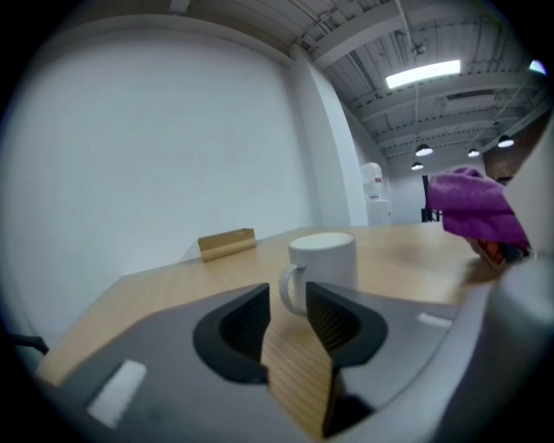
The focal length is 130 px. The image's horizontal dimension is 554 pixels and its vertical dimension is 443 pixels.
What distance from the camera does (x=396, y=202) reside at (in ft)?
10.466

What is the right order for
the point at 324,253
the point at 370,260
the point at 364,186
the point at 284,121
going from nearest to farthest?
the point at 324,253
the point at 370,260
the point at 284,121
the point at 364,186

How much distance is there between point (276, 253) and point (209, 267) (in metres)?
0.219

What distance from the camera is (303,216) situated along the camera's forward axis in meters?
0.888

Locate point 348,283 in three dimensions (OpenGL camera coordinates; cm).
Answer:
(7.3, -7.3, -12.9)

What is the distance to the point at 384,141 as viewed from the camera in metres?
2.507

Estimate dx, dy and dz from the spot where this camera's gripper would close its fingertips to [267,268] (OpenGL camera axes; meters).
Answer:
(-0.049, -0.076, -0.212)

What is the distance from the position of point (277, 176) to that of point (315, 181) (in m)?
0.368

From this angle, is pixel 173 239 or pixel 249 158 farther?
pixel 249 158

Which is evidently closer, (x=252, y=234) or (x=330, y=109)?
(x=252, y=234)

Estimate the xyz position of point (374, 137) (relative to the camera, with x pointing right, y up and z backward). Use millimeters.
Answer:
(2372, 2148, -2663)

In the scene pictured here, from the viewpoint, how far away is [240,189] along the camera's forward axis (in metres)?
0.619

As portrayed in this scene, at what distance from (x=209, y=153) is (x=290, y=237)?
1.819ft

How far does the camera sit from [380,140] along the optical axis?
8.486ft

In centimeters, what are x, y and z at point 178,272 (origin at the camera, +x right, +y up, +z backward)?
(-33.3, -17.2, -32.8)

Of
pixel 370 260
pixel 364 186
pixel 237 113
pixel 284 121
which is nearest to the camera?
pixel 370 260

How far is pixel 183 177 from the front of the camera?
45.1cm

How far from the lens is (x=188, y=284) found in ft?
0.873

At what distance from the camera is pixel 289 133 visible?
84.7 cm

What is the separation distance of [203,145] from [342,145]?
0.933 metres

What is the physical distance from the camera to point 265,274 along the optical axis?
0.962 ft

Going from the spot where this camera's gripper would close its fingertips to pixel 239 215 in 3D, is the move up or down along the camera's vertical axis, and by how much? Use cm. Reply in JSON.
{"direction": "up", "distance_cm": 6.8}

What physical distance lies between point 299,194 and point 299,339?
2.720ft

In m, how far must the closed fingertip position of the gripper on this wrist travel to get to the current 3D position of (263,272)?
0.216

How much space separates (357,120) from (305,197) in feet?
7.582

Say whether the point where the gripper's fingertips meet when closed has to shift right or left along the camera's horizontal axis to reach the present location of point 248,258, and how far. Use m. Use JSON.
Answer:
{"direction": "left", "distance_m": 0.128}

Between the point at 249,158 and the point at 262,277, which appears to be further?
the point at 249,158
